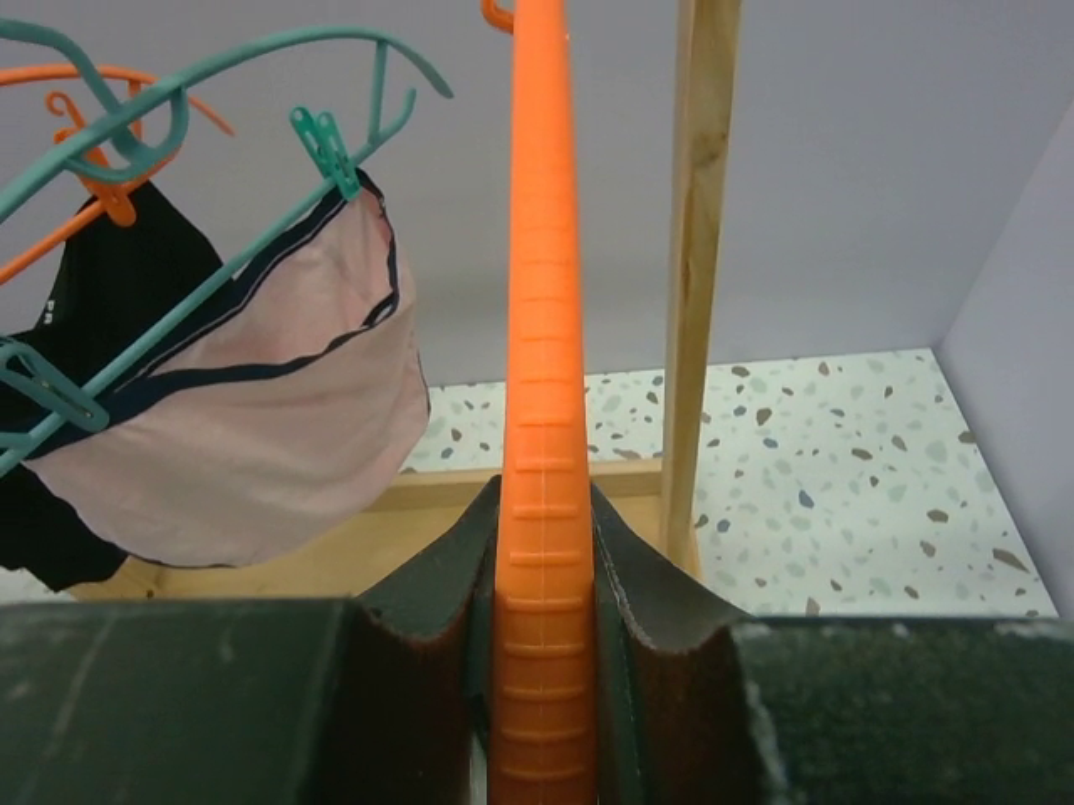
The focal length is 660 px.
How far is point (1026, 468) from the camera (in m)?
0.62
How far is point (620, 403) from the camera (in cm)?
76.5
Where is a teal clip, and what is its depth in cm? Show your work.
Position in the image: (323, 138)
Opposite edges: (305, 108), (355, 196)
Size in the image = √((355 - 305)² + (196 - 108)²) = 101 px
Physical size ≈ 5.5 cm
Distance from the camera = focal length · physical size / size in the image = 660 · 5.5 / 101 = 35.9 cm
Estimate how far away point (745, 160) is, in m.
0.58
